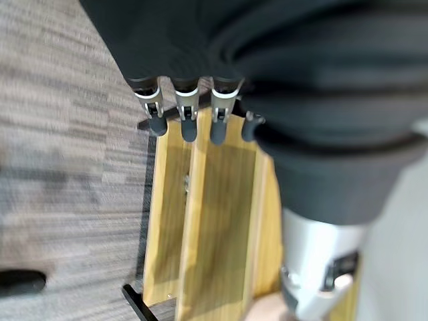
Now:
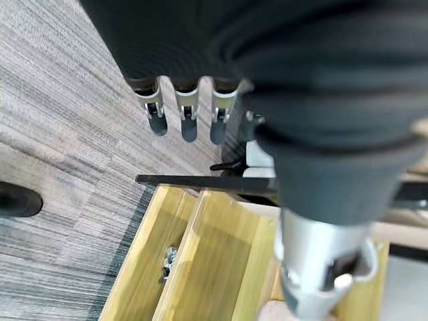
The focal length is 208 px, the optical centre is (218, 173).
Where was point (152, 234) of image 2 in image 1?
[167, 169]
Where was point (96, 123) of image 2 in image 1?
[79, 81]
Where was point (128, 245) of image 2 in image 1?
[151, 185]
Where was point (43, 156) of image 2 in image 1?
[47, 125]
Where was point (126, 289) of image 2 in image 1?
[161, 215]
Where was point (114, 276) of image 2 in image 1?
[149, 210]
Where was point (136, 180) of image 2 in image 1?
[137, 127]
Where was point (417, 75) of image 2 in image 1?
on the gripper
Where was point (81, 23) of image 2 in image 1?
out of view
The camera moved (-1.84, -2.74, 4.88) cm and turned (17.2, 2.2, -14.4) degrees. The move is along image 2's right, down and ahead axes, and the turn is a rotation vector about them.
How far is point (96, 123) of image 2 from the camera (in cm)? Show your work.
Match in image 1: (79, 81)
Lens distortion: small
Corrected for the turn = (79, 81) rotated by (-17.2, -2.2, 14.4) degrees = (100, 118)
Parallax in y = 118 - 123 = -5 px, too small to triangulate
Depth ≈ 53.2 cm
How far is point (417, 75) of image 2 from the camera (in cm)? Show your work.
Match in image 1: it moves with the camera, so can't triangulate
Depth ≈ 4.1 cm
